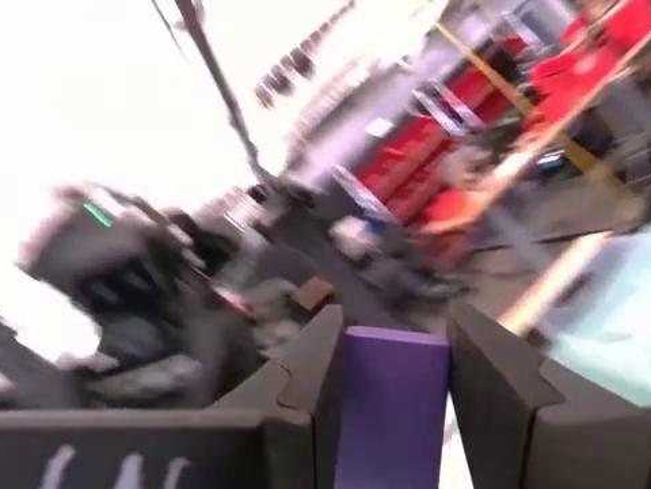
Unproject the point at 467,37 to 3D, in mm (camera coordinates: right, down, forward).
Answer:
(1342, -1952, 4075)

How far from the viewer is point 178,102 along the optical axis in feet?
9.868

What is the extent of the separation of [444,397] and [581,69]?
9.436 feet

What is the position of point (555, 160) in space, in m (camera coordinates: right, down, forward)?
(2.033, -0.736, 3.773)

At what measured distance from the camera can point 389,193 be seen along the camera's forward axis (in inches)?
158.93

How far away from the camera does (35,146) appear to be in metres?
2.590

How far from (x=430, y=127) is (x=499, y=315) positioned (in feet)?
6.366

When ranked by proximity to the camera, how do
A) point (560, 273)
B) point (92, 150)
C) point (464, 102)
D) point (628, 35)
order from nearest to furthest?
point (560, 273) → point (628, 35) → point (92, 150) → point (464, 102)

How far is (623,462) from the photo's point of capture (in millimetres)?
41

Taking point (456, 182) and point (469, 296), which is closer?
point (456, 182)

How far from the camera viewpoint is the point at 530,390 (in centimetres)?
6.2

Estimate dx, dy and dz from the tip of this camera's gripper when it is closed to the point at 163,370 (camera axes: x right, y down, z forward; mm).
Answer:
(-110, 54, 151)

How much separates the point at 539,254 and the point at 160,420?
117.47 inches

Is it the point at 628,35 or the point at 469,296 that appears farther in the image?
the point at 469,296

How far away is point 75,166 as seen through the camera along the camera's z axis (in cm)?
277.7

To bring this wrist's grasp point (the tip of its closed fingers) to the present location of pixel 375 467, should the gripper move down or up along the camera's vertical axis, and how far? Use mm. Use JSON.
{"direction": "down", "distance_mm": 33}

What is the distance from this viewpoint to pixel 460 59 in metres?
4.076

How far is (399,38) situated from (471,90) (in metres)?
0.829

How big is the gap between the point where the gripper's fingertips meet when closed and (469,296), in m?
3.832

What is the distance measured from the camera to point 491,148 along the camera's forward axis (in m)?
2.531

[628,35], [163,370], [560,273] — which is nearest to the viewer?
[163,370]

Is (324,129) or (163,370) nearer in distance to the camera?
(163,370)

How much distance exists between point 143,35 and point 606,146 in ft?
11.548

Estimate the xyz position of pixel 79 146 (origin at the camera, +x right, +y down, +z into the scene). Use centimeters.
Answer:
(-150.7, -60.3, 274.6)

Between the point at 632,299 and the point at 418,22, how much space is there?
166.17 inches

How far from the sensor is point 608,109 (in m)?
2.747

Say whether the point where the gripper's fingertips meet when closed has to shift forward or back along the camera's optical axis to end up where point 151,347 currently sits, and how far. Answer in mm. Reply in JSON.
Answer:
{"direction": "forward", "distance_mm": 155}
